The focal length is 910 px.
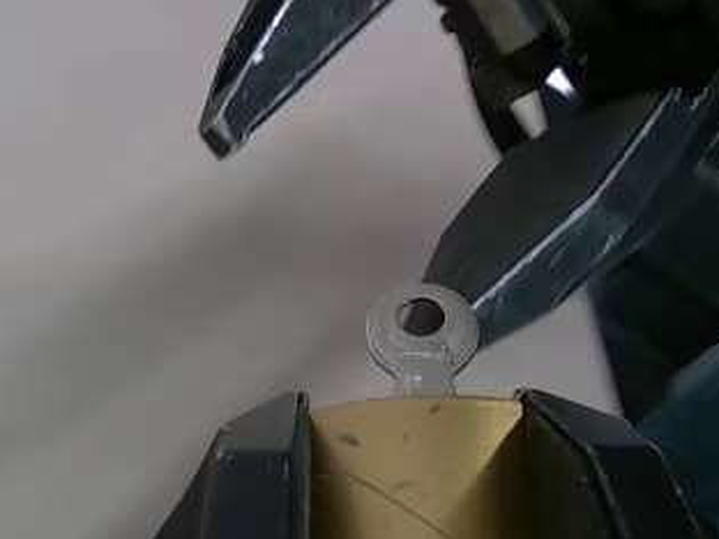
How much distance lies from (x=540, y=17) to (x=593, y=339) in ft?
0.734

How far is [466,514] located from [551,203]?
0.164 ft

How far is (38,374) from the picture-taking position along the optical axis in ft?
0.739

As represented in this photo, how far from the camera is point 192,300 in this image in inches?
10.65

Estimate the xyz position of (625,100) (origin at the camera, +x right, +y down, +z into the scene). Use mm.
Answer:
(39, -25, 139)

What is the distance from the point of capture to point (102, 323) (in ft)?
0.813

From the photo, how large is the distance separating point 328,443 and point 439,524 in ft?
0.048

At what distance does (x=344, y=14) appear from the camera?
0.098 m

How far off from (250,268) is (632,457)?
0.223m

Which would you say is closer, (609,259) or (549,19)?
(609,259)

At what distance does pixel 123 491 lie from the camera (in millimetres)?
210

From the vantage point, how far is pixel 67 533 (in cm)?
19.6

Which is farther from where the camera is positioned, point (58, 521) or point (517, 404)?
point (58, 521)

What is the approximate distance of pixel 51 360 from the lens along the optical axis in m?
0.230

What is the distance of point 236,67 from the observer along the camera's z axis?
0.093 meters

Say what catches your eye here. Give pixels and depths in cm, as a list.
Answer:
- thin key (422, 332): 10.2 cm
- small golden-yellow brass padlock (418, 500): 8.6 cm

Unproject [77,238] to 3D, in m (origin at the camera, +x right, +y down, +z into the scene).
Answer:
(-0.084, -0.009, 0.269)
